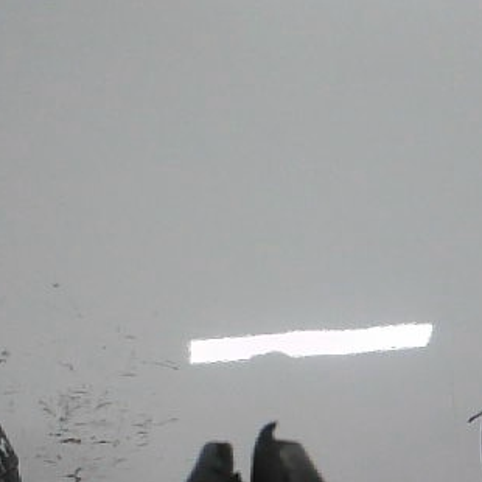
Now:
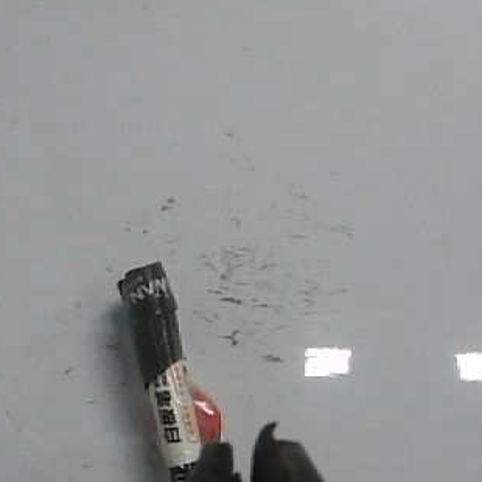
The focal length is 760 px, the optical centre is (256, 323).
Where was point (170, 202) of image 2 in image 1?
[4, 355]
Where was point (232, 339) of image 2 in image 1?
[75, 477]
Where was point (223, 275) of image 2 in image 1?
[61, 418]
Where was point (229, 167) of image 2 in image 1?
[58, 316]
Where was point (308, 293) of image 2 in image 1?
[142, 425]
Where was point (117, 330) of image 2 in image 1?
out of view
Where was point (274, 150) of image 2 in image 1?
[99, 296]
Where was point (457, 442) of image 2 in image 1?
out of view
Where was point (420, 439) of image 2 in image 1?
out of view
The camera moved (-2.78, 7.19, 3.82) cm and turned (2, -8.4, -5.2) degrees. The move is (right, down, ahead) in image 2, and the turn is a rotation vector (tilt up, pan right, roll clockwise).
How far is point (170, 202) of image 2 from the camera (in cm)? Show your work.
Match in image 1: (4, 355)
Lens distortion: small
Corrected for the turn = (4, 355) rotated by (-2, 8.4, 5.2) degrees = (119, 363)
Shift in y = 363 − 202 = 161 px
Pixels from centre = 363 − 323 = 40 px
Depth = (focal length × move down − pixels from centre × move ahead) ÷ shift = (760 × 7.19 − 40 × 3.82) ÷ 161 = (5464.4 − 152.8) ÷ 161 = 5311.6 ÷ 161 = 33.0 cm
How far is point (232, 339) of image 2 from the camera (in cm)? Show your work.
Match in image 1: (75, 477)
Lens distortion: small
Corrected for the turn = (75, 477) rotated by (-2, 8.4, 5.2) degrees = (175, 489)
Shift in y = 489 − 339 = 150 px
Pixels from centre = 489 − 323 = 166 px
Depth = (focal length × move down − pixels from centre × move ahead) ÷ shift = (760 × 7.19 − 166 × 3.82) ÷ 150 = (5464.4 − 634.12) ÷ 150 = 4830.28 ÷ 150 = 32.2 cm
